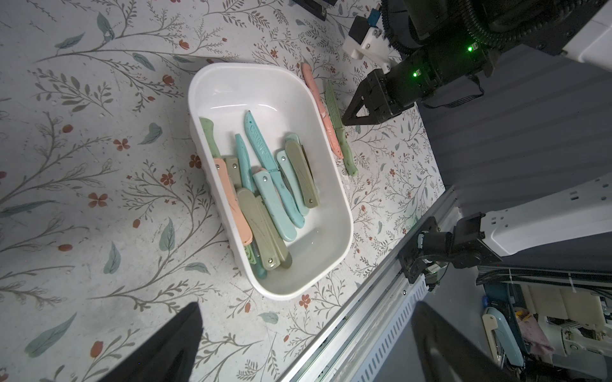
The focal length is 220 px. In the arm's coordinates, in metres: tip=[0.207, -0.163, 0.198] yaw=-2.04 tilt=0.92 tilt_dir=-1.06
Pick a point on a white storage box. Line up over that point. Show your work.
White storage box: pixel (230, 89)
Spot straight below the gripper: (207, 275)
Offset right in the picture: about -0.003 m
Offset up in the picture: about 0.205 m
Picture right, in the arm's axes = (cos(yaw), sin(yaw)) = (cos(-2.04), sin(-2.04)) = (-0.452, -0.892)
Picture up, in the arm's axes = (-sin(yaw), cos(yaw)) = (0.892, -0.452)
Move = offset right * picture right + offset up * picture up = -0.003 * (-0.452, -0.892) + 0.205 * (0.892, -0.452) = (0.184, -0.090) m
Goal = tip + move = (0.207, -0.163) + (0.184, -0.090) = (0.391, -0.253) m
Length of the move = sqrt(0.184^2 + (-0.090)^2) = 0.205 m
Lined up before the move (within 0.02 m)? 0.205 >= 0.02, so no
